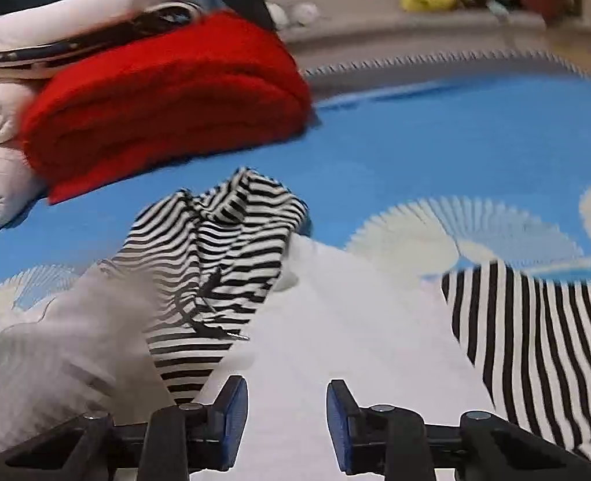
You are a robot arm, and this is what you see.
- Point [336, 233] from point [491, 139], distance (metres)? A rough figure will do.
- Around 0.35 metres, point to point.
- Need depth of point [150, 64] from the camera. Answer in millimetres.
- Estimated at 662 millimetres.
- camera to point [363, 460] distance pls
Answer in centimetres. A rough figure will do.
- I'd estimate 9 centimetres.
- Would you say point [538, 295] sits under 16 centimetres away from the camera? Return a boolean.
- false
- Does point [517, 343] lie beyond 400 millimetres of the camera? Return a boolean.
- false
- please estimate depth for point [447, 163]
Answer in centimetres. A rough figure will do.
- Estimated at 60 centimetres.
